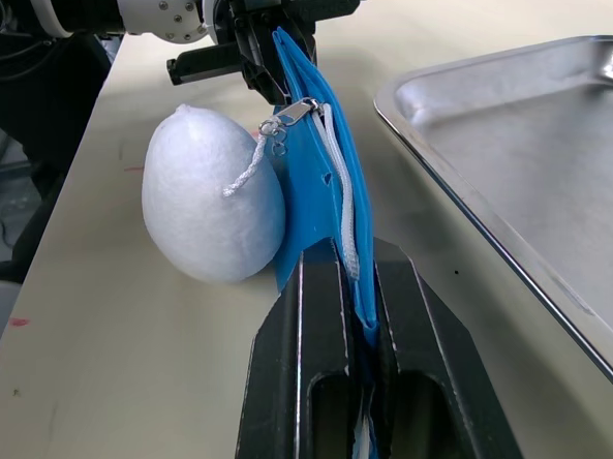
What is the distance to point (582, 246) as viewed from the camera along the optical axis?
0.175 meters

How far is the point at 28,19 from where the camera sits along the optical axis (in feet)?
0.852

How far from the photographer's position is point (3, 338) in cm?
16.9

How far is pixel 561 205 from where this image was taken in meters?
0.195

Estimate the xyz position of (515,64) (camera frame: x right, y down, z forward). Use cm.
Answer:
(14.0, -11.1, 26.8)

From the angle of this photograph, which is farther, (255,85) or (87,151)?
(87,151)

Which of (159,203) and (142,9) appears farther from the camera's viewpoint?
(142,9)

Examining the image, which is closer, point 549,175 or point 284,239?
point 284,239

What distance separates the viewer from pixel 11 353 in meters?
0.163

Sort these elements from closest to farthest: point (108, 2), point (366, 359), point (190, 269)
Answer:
point (366, 359) < point (190, 269) < point (108, 2)

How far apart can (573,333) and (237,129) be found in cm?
12.8

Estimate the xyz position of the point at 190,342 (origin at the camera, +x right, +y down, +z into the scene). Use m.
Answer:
(-0.045, 0.044, 0.159)

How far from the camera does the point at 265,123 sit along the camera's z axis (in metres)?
0.122

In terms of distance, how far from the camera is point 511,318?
5.94 inches

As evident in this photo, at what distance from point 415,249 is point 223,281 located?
0.276ft

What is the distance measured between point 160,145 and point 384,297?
105mm

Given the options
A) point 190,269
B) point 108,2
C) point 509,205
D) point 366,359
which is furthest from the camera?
point 108,2

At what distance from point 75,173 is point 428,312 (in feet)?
0.841

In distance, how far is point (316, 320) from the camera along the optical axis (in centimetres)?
6.5

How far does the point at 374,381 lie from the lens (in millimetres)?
66

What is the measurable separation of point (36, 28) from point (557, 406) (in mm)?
353

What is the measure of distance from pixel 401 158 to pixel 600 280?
112mm

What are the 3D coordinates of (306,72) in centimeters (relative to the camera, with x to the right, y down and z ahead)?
(0.0, -5.4, 13.8)
